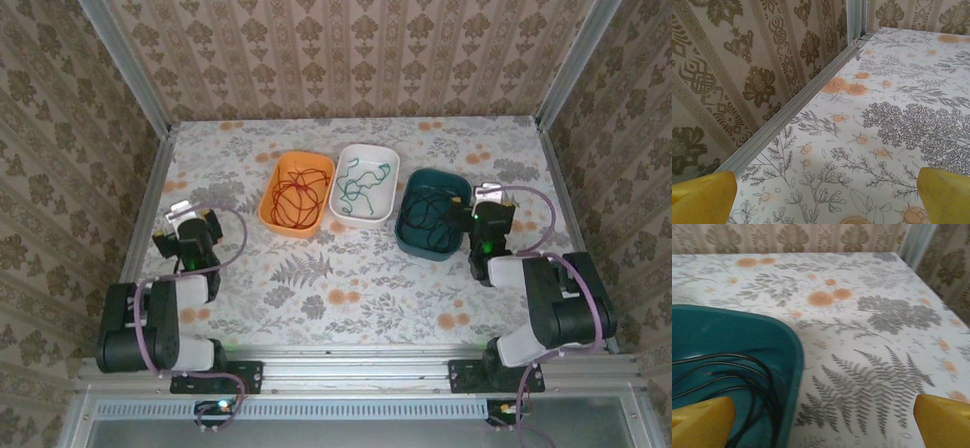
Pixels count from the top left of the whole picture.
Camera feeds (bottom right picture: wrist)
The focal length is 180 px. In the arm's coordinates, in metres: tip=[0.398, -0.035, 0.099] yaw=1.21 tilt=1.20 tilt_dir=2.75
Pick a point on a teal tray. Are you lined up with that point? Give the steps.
Teal tray: at (742, 324)
Spot straight below the gripper: (818, 446)
Error right in the picture ≈ -0.071 m
Error up in the picture ≈ 0.084 m
Picture right, in the arm's axes = (cos(yaw), sin(yaw)) = (cos(1.21), sin(1.21)) = (0.353, 0.936)
Picture up, in the arm's axes = (-sin(yaw), cos(yaw)) = (-0.936, 0.353)
Move = error right × picture right + error up × picture up = -0.071 × (0.353, 0.936) + 0.084 × (-0.936, 0.353) = (-0.104, -0.037) m
Goal = tip + move = (0.398, -0.035) + (-0.104, -0.037) = (0.294, -0.072) m
Distance to move = √((-0.104)² + (-0.037)²) = 0.110 m
Lined up (within 0.02 m)? 0.110 ≥ 0.02, so no
